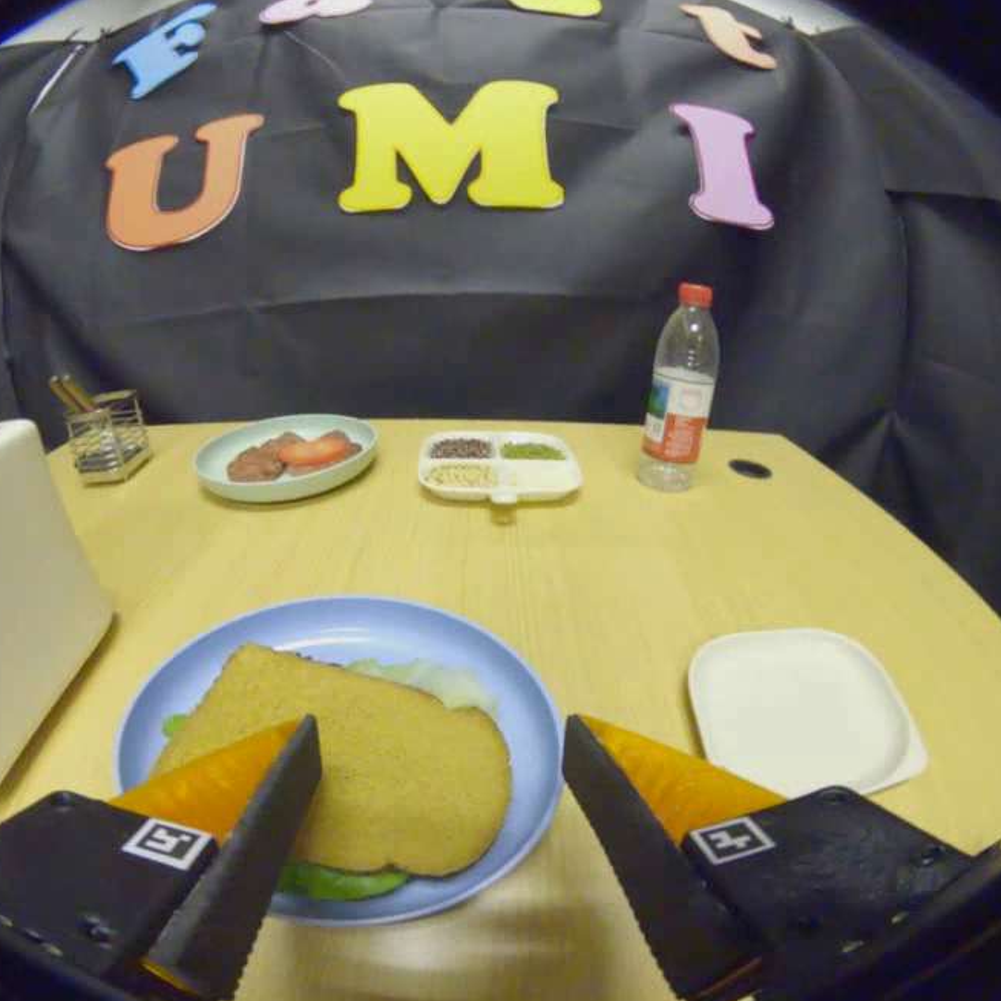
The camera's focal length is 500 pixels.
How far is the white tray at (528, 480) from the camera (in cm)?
51.2
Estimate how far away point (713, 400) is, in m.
0.781
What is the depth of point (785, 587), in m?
0.322
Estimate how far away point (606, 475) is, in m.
0.518
